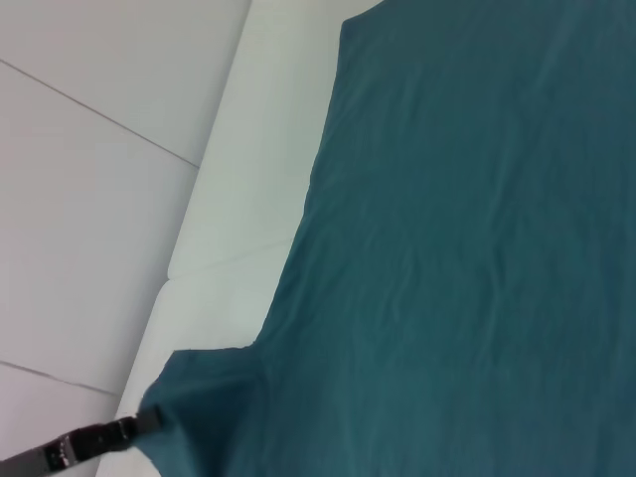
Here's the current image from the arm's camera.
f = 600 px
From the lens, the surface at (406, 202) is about 52 centimeters away.
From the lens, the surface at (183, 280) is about 85 centimeters away.
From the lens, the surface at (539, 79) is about 46 centimeters away.
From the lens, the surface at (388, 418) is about 44 centimeters away.
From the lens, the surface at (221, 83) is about 106 centimeters away.
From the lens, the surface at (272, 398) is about 55 centimeters away.
